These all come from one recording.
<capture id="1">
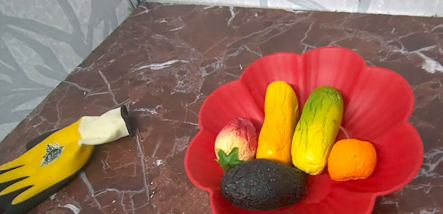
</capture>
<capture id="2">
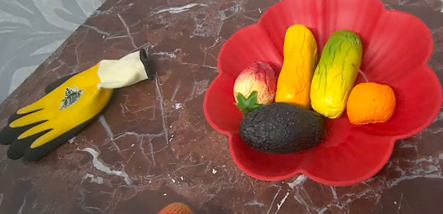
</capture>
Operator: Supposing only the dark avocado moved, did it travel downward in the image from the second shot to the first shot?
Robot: yes
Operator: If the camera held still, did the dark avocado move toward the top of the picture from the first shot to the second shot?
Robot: yes
